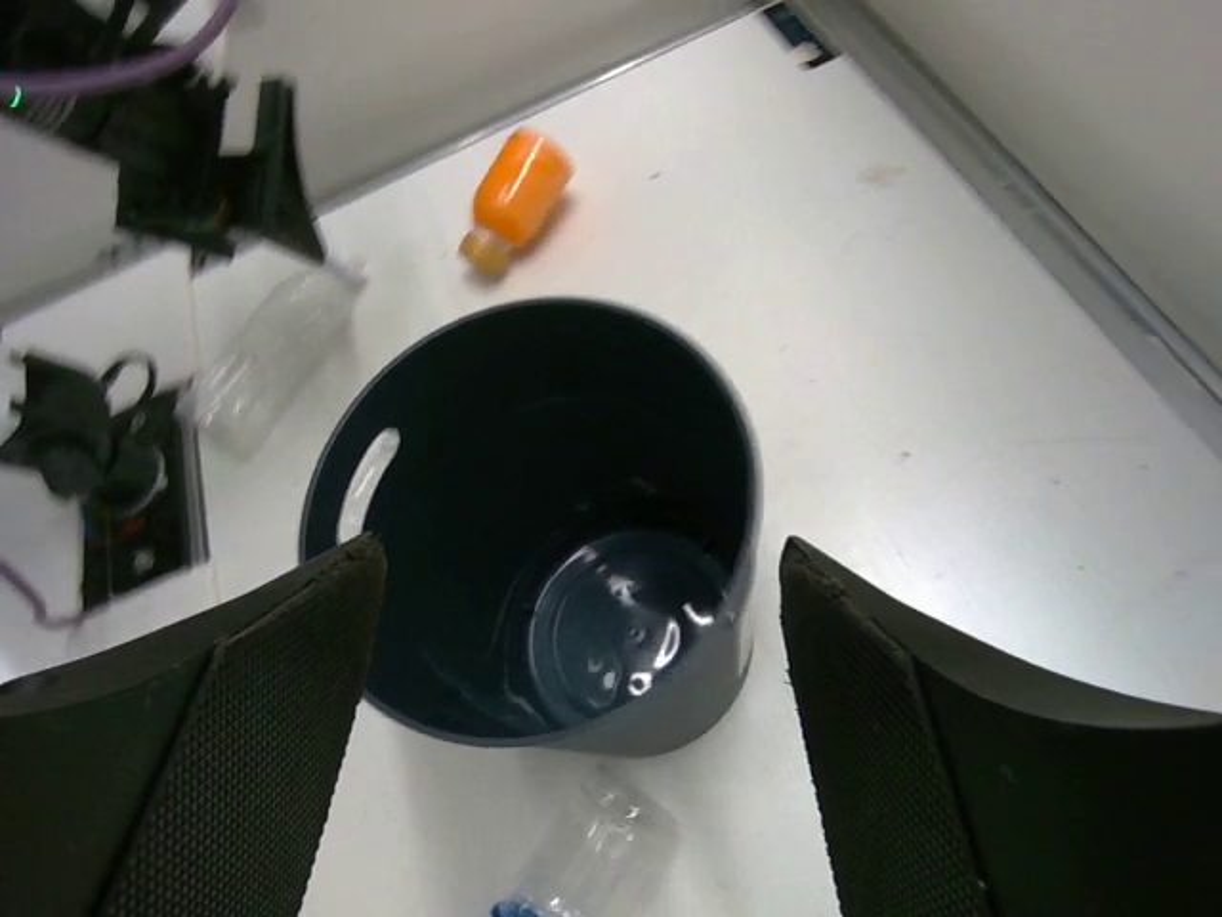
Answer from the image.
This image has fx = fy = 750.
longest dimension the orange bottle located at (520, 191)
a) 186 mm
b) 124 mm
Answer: b)
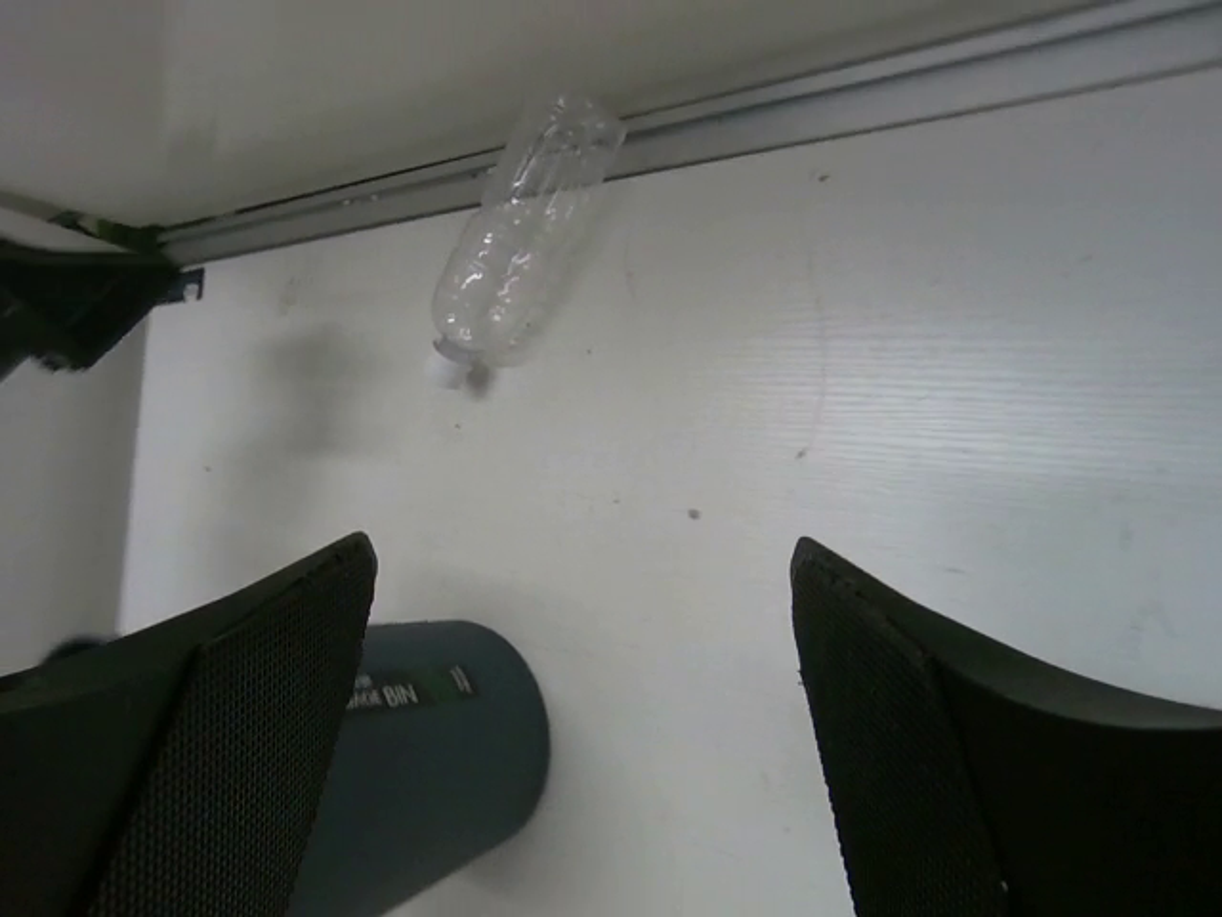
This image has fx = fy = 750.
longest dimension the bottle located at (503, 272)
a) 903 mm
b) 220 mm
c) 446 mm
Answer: b)
